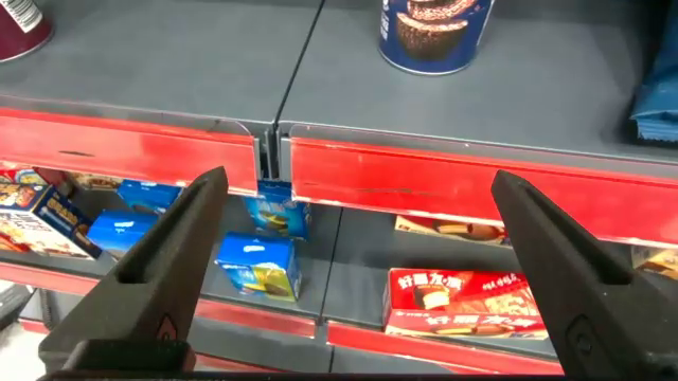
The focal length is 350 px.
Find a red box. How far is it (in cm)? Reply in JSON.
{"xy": [441, 302], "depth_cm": 42.5}
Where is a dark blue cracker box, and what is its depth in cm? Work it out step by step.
Pixel: (281, 215)
Opposite edges: (247, 205), (309, 212)
Apparent span = √((309 − 247)² + (212 − 205)²) = 62 px
Real span ≈ 9.2 cm
Distance from the camera = focal length × real span / apparent span = 350 × 9.2 / 62 = 51.9 cm
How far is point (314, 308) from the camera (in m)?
0.514
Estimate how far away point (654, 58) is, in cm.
21.3
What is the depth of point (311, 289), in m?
0.529
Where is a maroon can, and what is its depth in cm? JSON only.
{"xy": [24, 24], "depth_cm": 24.5}
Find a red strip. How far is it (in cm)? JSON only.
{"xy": [467, 360], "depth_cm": 47.3}
